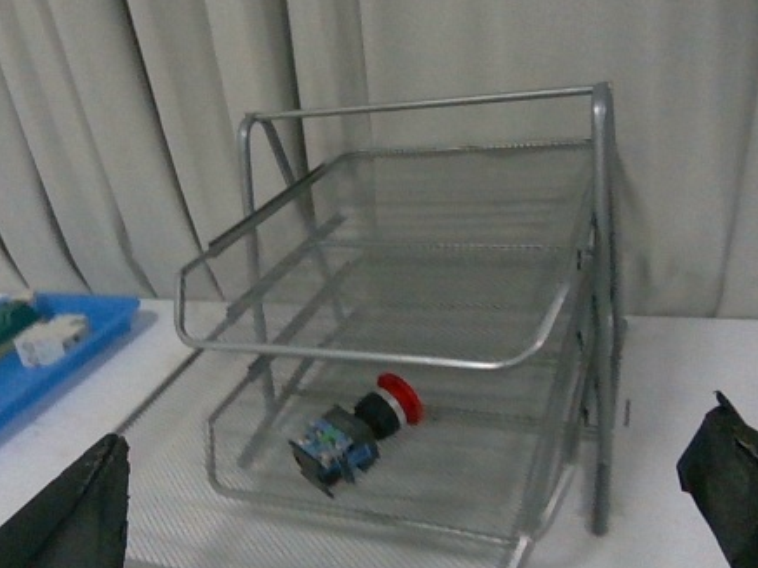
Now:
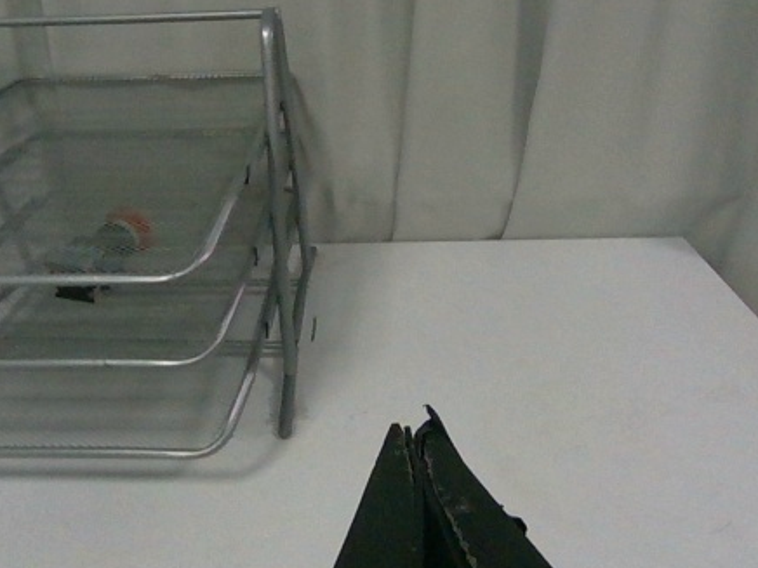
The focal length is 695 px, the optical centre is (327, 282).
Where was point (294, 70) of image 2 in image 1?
[618, 139]
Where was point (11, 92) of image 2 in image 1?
[336, 167]
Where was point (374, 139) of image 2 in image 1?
[703, 207]
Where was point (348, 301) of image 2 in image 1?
[668, 385]
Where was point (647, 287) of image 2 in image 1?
out of view
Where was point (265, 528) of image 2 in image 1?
out of view
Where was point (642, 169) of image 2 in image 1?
out of view
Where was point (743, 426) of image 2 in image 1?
out of view
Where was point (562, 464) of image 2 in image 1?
out of view
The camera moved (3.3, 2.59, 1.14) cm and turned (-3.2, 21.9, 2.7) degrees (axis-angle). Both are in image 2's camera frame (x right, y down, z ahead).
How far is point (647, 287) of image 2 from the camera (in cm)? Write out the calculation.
In image 1: out of view, so can't triangulate
Depth by eye ≈ 63.6 cm
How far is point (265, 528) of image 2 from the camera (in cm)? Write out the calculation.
In image 1: out of view, so can't triangulate
Depth by eye ≈ 41.8 cm
